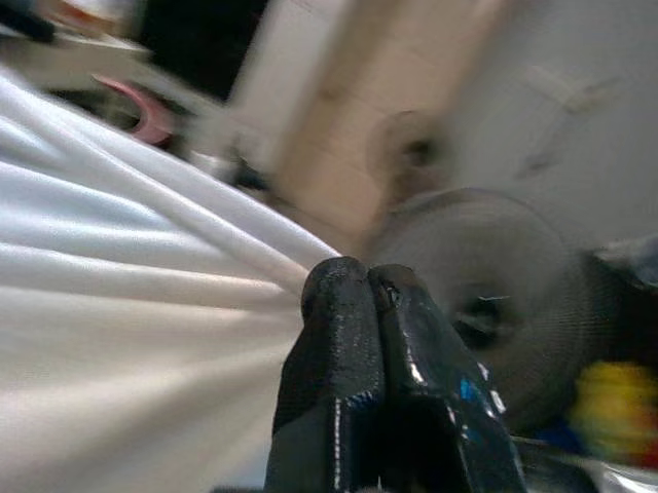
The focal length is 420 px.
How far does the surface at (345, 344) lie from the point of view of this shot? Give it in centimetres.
Looks like 6.3cm.
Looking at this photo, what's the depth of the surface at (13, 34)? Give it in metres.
0.861m, roughly.
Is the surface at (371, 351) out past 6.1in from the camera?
No
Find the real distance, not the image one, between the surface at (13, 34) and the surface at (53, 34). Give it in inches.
Around 2.9in.
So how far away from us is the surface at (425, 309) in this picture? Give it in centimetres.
Approximately 7.0cm.
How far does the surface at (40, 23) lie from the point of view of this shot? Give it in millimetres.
865mm, roughly.
